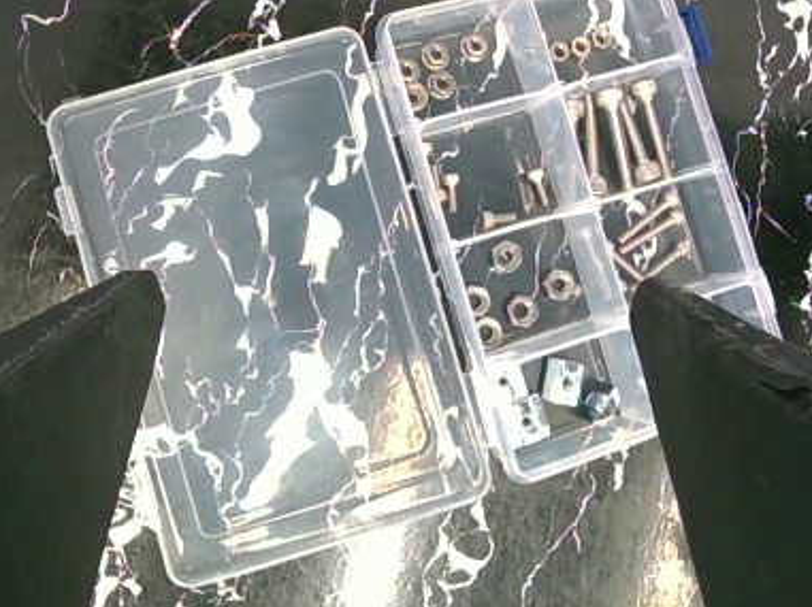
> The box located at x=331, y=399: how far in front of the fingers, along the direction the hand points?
82 mm
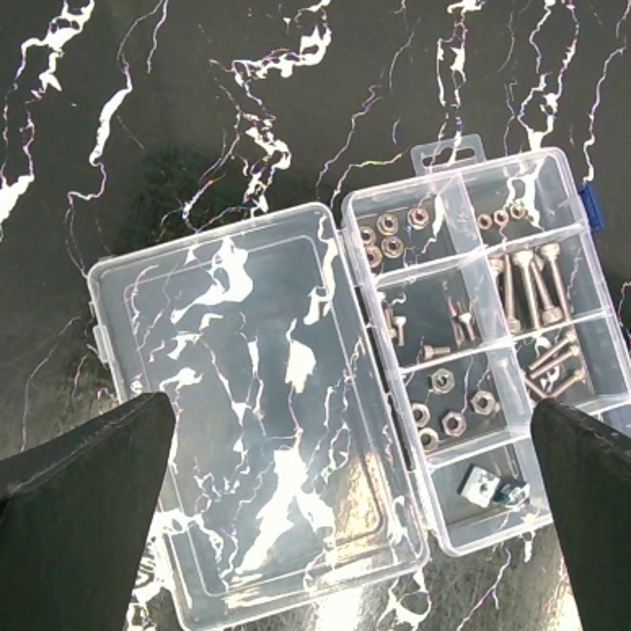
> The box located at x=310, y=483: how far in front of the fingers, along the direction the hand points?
84 mm
